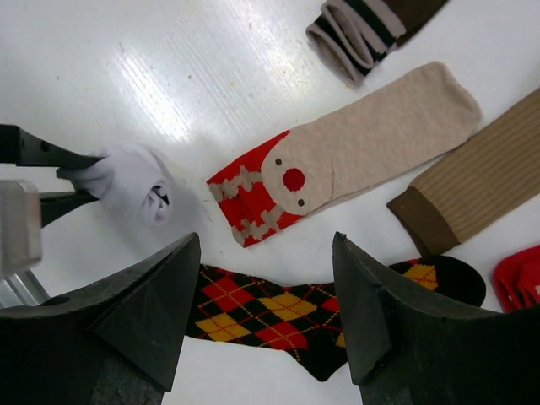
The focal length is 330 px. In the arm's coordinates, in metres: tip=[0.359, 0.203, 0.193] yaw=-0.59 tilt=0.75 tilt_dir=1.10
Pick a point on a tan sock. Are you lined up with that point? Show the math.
Tan sock: at (323, 162)
Going straight down, the gripper lands at: (293, 197)
Gap right in the image ≈ 0.028 m
Gap up in the image ≈ 0.033 m
Image right, in the arm's axes = (cos(yaw), sin(yaw)) = (cos(-0.59), sin(-0.59)) = (0.831, -0.556)
Image up, in the arm's axes = (-sin(yaw), cos(yaw)) = (0.556, 0.831)
Move = gap right × image right + gap up × image up = 0.028 × (0.831, -0.556) + 0.033 × (0.556, 0.831) = (0.042, 0.012) m
New position = tip + move = (0.359, 0.203) + (0.042, 0.012) = (0.401, 0.215) m
Distance to move = √(0.042² + 0.012²) = 0.044 m
Lined up (within 0.02 m)? 0.044 ≥ 0.02, so no
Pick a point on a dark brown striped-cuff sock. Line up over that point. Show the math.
Dark brown striped-cuff sock: at (490, 176)
Going straight down, the gripper lands at: (293, 197)
Gap right in the image ≈ 0.179 m
Gap up in the image ≈ 0.021 m
Image right, in the arm's axes = (cos(yaw), sin(yaw)) = (cos(-0.59), sin(-0.59)) = (0.831, -0.556)
Image up, in the arm's axes = (-sin(yaw), cos(yaw)) = (0.556, 0.831)
Move = gap right × image right + gap up × image up = 0.179 × (0.831, -0.556) + 0.021 × (0.556, 0.831) = (0.160, -0.082) m
New position = tip + move = (0.359, 0.203) + (0.160, -0.082) = (0.519, 0.121) m
Distance to move = √(0.160² + (-0.082)²) = 0.180 m
Lined up to begin with (within 0.02 m)? 0.180 ≥ 0.02, so no
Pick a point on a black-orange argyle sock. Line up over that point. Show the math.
Black-orange argyle sock: at (237, 308)
Going straight down, the gripper lands at: (293, 197)
Gap right in the image ≈ -0.058 m
Gap up in the image ≈ -0.116 m
Image right, in the arm's axes = (cos(yaw), sin(yaw)) = (cos(-0.59), sin(-0.59)) = (0.831, -0.556)
Image up, in the arm's axes = (-sin(yaw), cos(yaw)) = (0.556, 0.831)
Move = gap right × image right + gap up × image up = -0.058 × (0.831, -0.556) + (-0.116) × (0.556, 0.831) = (-0.113, -0.064) m
New position = tip + move = (0.359, 0.203) + (-0.113, -0.064) = (0.246, 0.139) m
Distance to move = √((-0.113)² + (-0.064)²) = 0.130 m
Lined up to begin with (within 0.02 m)? 0.130 ≥ 0.02, so no
